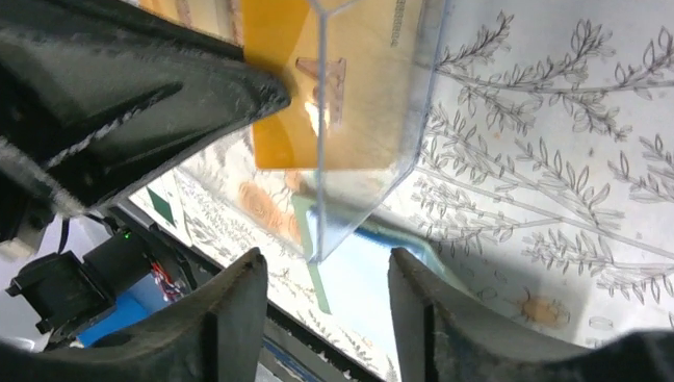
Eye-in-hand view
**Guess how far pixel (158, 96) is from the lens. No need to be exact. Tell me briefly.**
In camera coordinates, pixel (158, 96) has a depth of 14cm.

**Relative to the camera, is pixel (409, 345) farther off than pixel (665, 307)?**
No.

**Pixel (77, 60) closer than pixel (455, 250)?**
Yes.

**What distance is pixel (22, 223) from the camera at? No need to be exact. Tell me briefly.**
In this image, the depth of pixel (22, 223) is roughly 14cm.

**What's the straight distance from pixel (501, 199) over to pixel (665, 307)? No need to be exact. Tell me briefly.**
The actual distance between pixel (501, 199) and pixel (665, 307) is close to 6cm.

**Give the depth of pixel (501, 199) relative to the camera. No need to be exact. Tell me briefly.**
In camera coordinates, pixel (501, 199) has a depth of 17cm.

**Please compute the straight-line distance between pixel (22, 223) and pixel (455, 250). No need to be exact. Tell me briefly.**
Between pixel (22, 223) and pixel (455, 250), the distance is 16cm.

